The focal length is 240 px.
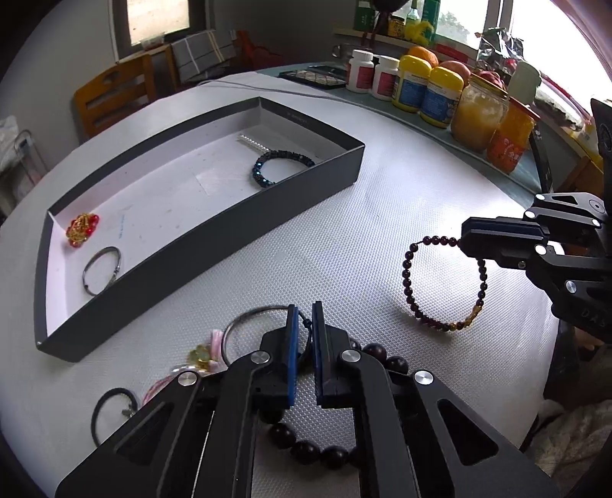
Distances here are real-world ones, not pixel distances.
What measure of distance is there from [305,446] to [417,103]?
47.8cm

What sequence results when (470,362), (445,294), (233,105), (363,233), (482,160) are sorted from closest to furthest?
(470,362), (445,294), (363,233), (233,105), (482,160)

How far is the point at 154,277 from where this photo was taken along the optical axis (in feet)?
0.386

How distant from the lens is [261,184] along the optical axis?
0.194 metres

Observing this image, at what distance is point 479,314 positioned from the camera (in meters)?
0.137

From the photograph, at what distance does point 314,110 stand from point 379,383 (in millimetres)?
362

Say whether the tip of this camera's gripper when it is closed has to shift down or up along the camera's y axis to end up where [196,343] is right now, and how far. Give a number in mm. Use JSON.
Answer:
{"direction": "down", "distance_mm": 19}

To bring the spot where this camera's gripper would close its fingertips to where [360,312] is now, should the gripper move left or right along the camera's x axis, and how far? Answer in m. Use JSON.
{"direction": "right", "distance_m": 0.034}

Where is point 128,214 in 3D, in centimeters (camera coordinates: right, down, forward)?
(-17.1, -3.7, 17.7)

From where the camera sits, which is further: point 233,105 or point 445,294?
point 233,105

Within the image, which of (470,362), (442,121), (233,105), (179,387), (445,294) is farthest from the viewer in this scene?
(442,121)

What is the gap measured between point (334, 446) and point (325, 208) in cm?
16.8

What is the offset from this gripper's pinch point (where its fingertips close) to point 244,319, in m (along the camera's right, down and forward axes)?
(-0.036, 0.005, 0.003)

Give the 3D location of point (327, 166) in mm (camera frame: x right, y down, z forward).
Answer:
(16, -63, 163)

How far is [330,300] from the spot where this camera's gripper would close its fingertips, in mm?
21

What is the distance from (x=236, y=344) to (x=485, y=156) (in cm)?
43.8

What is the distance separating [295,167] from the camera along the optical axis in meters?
0.215

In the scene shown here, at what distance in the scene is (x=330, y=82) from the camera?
39.6 centimetres

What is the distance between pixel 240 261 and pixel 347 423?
123 mm

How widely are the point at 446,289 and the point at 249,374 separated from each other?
0.147 meters

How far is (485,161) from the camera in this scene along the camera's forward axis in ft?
0.889

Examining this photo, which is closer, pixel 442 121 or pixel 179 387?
pixel 179 387

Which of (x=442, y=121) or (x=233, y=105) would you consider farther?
(x=442, y=121)

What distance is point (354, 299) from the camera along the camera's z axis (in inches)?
5.69

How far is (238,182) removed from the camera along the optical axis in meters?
0.200

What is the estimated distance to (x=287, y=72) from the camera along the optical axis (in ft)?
1.452

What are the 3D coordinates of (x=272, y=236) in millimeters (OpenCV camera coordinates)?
(-24, -12, 170)
